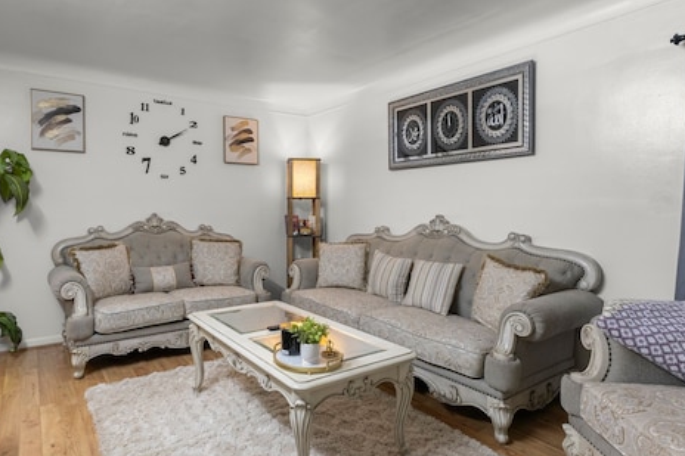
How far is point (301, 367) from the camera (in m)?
1.939
